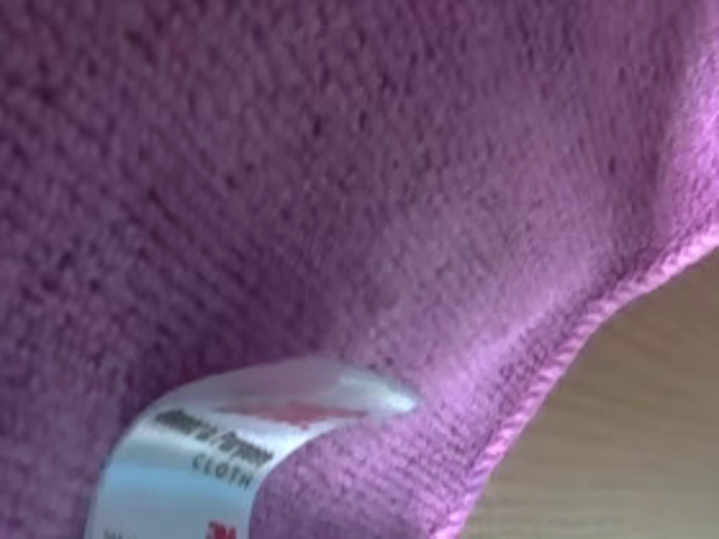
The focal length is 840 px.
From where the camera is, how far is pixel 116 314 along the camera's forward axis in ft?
0.233

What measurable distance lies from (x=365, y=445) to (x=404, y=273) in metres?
0.024

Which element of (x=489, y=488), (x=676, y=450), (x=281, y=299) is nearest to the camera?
(x=281, y=299)

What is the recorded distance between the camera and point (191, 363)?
0.079 metres

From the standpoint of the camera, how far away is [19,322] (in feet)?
0.216

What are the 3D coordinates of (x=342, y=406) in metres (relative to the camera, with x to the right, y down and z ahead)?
(-0.001, 0.014, 0.086)

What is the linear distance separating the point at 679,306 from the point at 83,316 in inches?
5.14

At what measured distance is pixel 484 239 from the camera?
100 mm

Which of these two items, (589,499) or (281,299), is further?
(589,499)

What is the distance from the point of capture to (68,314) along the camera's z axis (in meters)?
0.068

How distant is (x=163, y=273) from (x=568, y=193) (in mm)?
57

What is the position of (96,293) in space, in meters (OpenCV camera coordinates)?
(-0.020, 0.002, 0.069)

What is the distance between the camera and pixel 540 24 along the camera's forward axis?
3.49 inches

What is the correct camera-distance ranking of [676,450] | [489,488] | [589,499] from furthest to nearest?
[676,450] > [589,499] > [489,488]

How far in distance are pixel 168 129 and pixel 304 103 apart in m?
0.013

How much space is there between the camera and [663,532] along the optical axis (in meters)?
0.251

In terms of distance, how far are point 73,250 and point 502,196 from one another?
0.166ft

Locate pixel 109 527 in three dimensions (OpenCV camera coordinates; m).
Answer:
(-0.022, 0.023, 0.075)

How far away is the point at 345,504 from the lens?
10.2 centimetres

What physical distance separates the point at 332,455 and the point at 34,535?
3.8cm

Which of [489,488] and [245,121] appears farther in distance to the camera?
[489,488]

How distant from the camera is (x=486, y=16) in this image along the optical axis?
83mm
